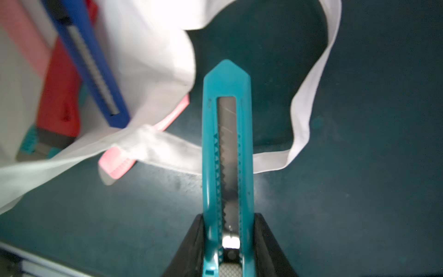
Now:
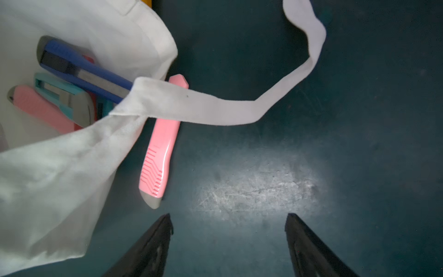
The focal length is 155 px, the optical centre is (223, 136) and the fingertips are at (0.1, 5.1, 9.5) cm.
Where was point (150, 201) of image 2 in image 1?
[106, 178]
